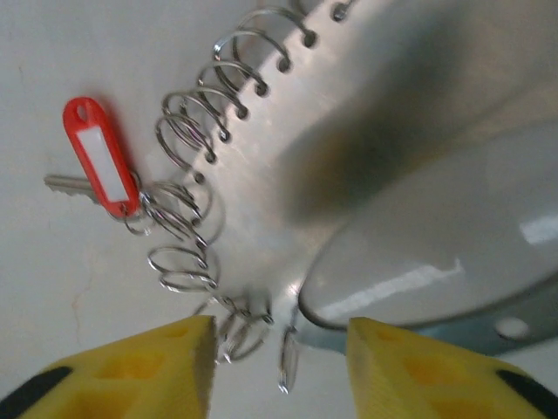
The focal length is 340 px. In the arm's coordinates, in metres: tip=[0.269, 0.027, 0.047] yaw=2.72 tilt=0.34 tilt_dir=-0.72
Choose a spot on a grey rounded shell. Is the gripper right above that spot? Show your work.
Grey rounded shell: at (418, 253)
Going straight down, the gripper lands at: (312, 269)
Offset right in the image ≈ 0.034 m
Offset up in the image ≈ 0.013 m
Image right, in the arm's axes = (cos(yaw), sin(yaw)) = (cos(2.72), sin(2.72)) = (-0.912, 0.409)
Image up, in the arm's axes = (-sin(yaw), cos(yaw)) = (-0.409, -0.912)
Move = offset right × image right + offset up × image up = 0.034 × (-0.912, 0.409) + 0.013 × (-0.409, -0.912) = (-0.036, 0.002) m
New position = tip + move = (0.269, 0.027) + (-0.036, 0.002) = (0.233, 0.029) m
Length of the move = √((-0.036)² + 0.002²) = 0.036 m
Lined up (within 0.02 m)? 0.036 ≥ 0.02, so no
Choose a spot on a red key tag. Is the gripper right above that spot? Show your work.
Red key tag: at (100, 157)
Going straight down, the gripper lands at: (312, 269)
Offset right in the image ≈ -0.084 m
Offset up in the image ≈ 0.037 m
Image right, in the arm's axes = (cos(yaw), sin(yaw)) = (cos(2.72), sin(2.72)) = (-0.912, 0.409)
Image up, in the arm's axes = (-sin(yaw), cos(yaw)) = (-0.409, -0.912)
Move = offset right × image right + offset up × image up = -0.084 × (-0.912, 0.409) + 0.037 × (-0.409, -0.912) = (0.061, -0.068) m
New position = tip + move = (0.269, 0.027) + (0.061, -0.068) = (0.330, -0.041) m
Length of the move = √(0.061² + (-0.068)²) = 0.091 m
Lined up (within 0.02 m)? 0.091 ≥ 0.02, so no
